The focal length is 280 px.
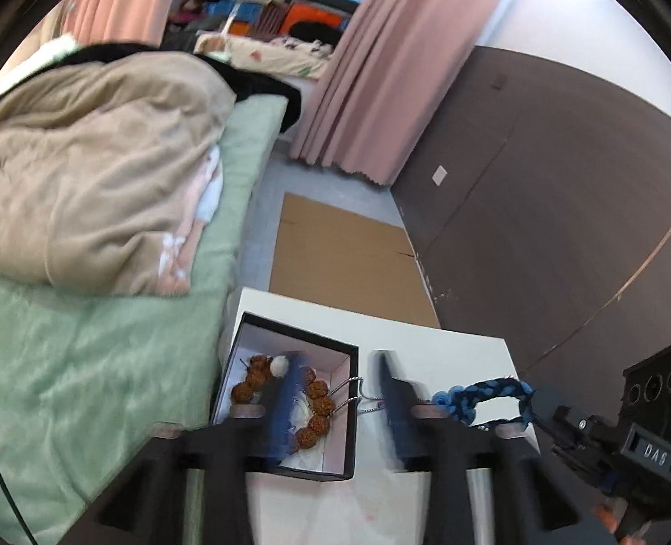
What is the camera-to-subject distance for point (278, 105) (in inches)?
35.06

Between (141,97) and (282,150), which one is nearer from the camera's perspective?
(141,97)

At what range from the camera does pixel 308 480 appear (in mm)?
188

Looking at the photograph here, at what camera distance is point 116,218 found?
0.744 feet

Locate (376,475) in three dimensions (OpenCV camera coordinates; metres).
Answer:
(0.039, 0.192, 0.211)

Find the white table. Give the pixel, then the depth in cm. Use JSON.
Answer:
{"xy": [447, 347], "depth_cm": 36.6}

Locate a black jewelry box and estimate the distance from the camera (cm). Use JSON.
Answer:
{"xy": [353, 441], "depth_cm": 17.5}

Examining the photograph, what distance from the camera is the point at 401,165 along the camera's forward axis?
5.291ft

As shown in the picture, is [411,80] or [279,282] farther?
[411,80]

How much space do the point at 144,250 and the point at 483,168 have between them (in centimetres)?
119.4

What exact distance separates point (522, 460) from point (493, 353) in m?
0.407

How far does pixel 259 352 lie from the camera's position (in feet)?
0.815

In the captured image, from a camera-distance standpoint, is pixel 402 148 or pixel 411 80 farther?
pixel 402 148

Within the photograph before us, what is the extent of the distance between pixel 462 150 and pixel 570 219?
702 millimetres

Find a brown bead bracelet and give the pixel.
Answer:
(318,401)

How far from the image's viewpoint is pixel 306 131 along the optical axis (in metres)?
1.391

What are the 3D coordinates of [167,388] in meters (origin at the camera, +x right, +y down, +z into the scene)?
(-0.149, 0.101, 0.198)

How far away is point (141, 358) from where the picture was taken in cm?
20.2

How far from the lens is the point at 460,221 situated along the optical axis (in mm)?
1098

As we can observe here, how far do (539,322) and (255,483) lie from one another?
2.685 feet
